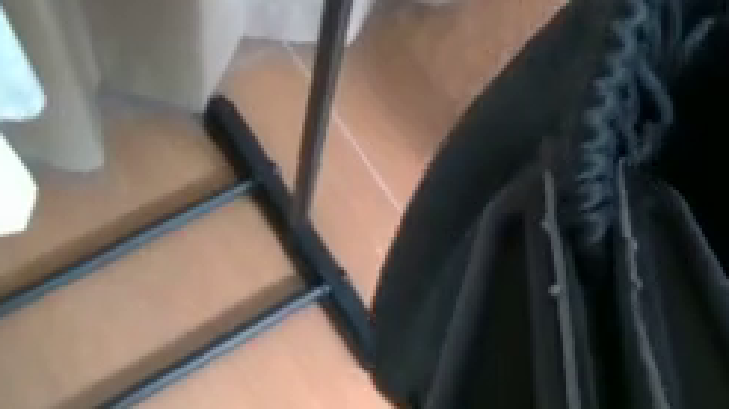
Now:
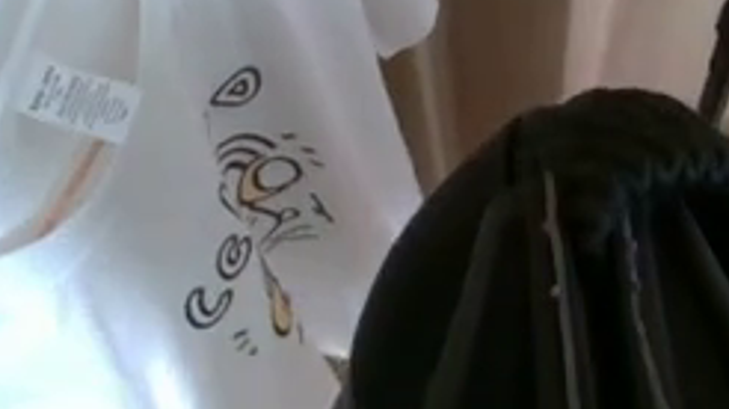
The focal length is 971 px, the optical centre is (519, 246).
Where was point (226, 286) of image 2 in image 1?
out of view
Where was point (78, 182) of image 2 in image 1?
out of view
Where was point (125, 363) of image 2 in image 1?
out of view
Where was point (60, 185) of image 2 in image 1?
out of view
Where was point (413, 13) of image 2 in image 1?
out of view
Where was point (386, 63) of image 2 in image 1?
out of view
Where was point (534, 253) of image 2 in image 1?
on the gripper
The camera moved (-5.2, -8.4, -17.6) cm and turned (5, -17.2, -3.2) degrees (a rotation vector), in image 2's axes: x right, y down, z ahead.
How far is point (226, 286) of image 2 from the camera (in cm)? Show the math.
Same point in image 1: out of view, so can't triangulate
Depth by eye ≈ 56.7 cm
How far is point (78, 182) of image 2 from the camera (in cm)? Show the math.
Same point in image 1: out of view, so can't triangulate
Depth by eye ≈ 41.5 cm
